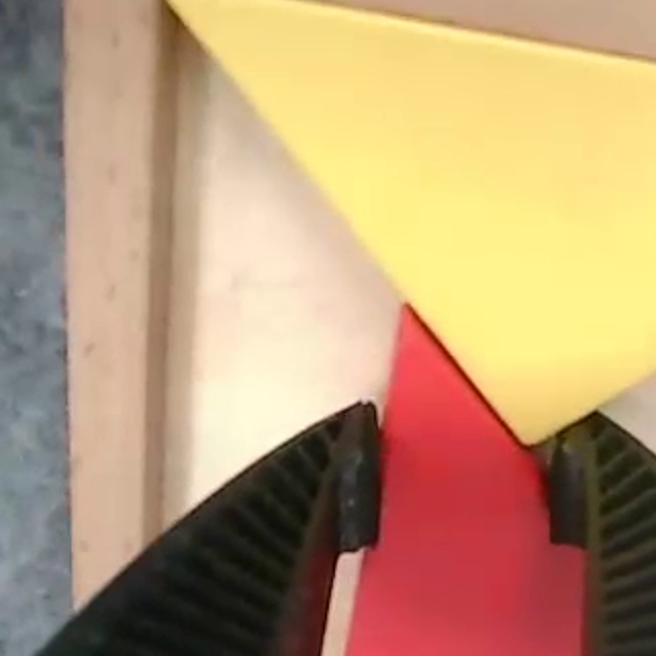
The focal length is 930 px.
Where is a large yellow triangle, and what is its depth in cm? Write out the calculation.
Position in the image: (577, 209)
Endpoints: (530, 442), (599, 56)
Span in pixels = √((599 - 530)² + (442 - 56)²) = 392 px
Real span ≈ 5.0 cm
Distance = focal length × real span / span in pixels = 930 × 5.0 / 392 = 11.9 cm
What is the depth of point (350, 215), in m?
0.110
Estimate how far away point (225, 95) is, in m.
0.113
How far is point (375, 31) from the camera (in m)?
0.102
